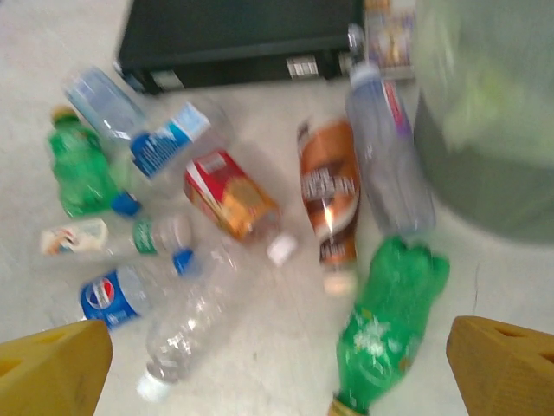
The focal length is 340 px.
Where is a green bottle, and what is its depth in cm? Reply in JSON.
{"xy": [379, 341], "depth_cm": 25.4}
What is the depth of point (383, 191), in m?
0.306
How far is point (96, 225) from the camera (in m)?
0.348
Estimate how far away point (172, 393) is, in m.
0.337
